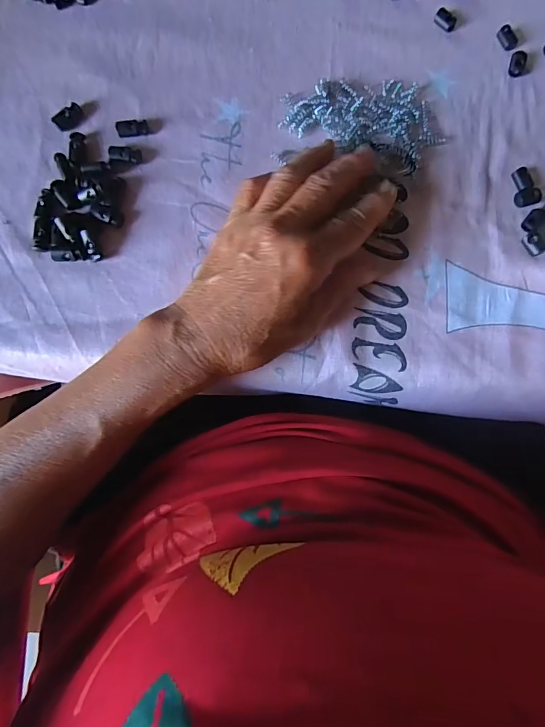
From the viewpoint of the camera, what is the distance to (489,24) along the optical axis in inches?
11.44

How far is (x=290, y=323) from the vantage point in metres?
0.236

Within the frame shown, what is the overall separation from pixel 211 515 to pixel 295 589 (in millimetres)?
75

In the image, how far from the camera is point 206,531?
22.8 centimetres

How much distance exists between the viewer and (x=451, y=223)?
27.9cm

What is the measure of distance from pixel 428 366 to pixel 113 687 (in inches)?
8.87

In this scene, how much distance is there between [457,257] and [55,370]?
277 mm

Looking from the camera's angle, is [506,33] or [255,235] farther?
[506,33]

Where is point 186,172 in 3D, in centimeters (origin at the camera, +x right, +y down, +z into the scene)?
(-5.9, -13.0, 28.0)

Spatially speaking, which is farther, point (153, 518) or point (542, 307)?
point (542, 307)

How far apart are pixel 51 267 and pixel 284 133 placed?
18.1 centimetres

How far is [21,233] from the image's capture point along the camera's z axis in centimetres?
27.3

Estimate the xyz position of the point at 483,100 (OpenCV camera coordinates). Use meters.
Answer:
(0.150, -0.188, 0.285)

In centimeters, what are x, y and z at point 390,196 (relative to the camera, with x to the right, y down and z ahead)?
(7.4, -10.4, 25.4)

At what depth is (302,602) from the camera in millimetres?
166

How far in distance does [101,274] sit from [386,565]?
23.4cm

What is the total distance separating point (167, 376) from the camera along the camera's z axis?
22.5cm

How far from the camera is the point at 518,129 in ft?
0.923

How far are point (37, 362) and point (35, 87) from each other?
0.191m

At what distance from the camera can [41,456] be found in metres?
0.220

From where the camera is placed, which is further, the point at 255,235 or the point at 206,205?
the point at 206,205
